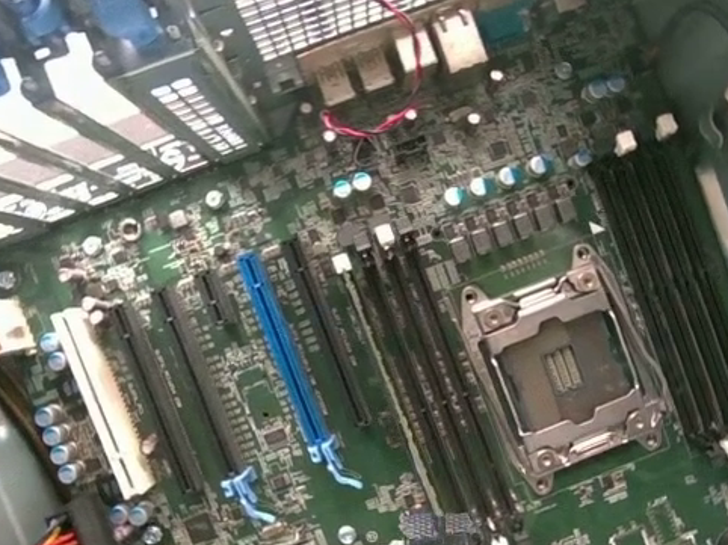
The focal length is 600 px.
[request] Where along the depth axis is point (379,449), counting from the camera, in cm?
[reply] I'd estimate 27.2cm.
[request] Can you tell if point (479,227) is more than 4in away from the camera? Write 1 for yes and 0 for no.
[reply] 1
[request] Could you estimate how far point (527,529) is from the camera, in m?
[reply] Roughly 0.269m.
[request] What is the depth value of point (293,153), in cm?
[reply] About 27.9cm from the camera.
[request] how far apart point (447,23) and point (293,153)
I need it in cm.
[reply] approx 8.7cm
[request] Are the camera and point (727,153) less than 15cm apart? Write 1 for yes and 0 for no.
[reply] 0
